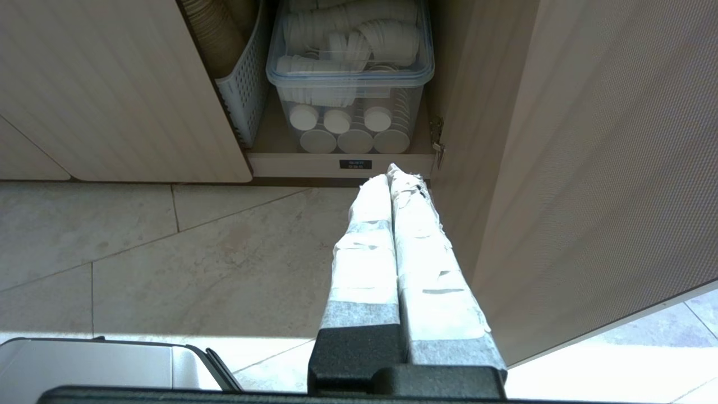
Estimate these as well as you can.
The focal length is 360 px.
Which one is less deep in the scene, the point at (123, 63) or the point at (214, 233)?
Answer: Pretty sure it's the point at (123, 63).
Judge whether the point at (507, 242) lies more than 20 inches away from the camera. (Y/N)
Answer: N.
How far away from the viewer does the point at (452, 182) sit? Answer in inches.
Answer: Roughly 26.1 inches from the viewpoint.
